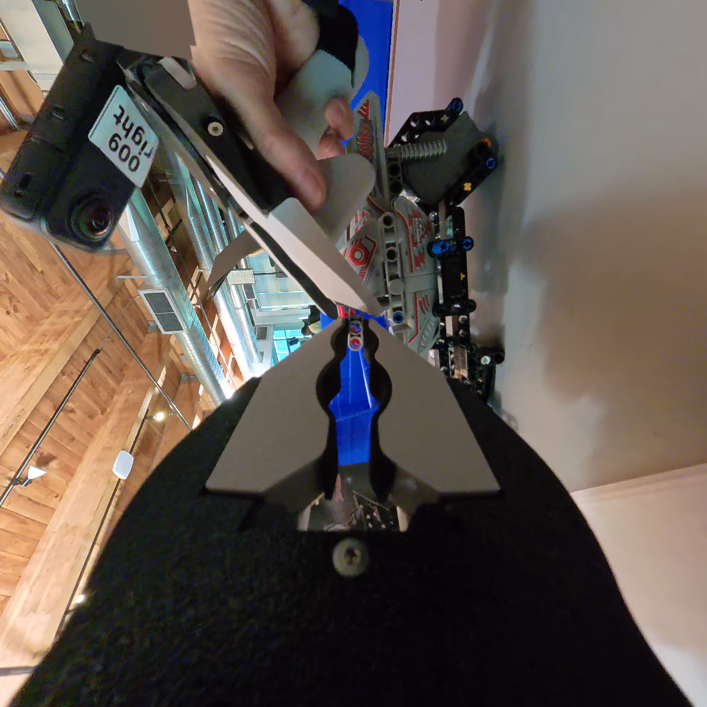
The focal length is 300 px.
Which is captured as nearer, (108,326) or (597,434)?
(597,434)

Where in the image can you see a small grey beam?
[355,333]

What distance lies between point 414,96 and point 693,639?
14.67 inches

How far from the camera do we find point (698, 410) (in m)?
0.083

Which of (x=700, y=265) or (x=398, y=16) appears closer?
(x=700, y=265)

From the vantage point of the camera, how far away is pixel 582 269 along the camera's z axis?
116 millimetres

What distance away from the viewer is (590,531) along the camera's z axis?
0.190ft

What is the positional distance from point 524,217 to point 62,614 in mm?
3973

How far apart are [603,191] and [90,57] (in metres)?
0.225

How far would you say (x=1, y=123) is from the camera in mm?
2607

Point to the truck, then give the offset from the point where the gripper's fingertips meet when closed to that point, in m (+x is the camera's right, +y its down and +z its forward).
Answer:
(413, 248), offset (0.030, -0.038, -0.005)

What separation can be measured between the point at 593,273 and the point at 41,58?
12.762 feet

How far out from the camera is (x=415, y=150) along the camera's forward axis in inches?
5.67

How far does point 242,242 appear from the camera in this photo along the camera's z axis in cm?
110.6

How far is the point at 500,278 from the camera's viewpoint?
168 millimetres

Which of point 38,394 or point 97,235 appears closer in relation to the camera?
point 97,235

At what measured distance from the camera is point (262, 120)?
128 mm

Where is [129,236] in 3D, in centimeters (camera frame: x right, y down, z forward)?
(-236.4, -124.0, 313.5)

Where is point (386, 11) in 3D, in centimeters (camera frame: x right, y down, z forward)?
(3.5, -36.4, 31.5)
